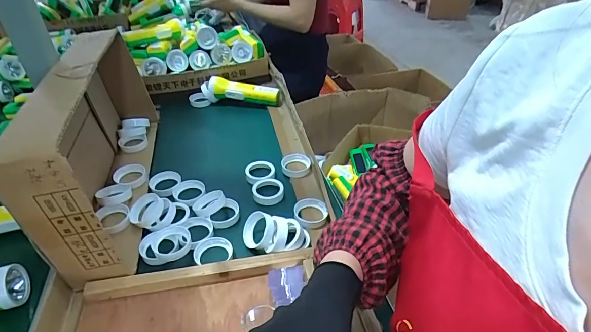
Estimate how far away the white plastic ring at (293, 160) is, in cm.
67.1
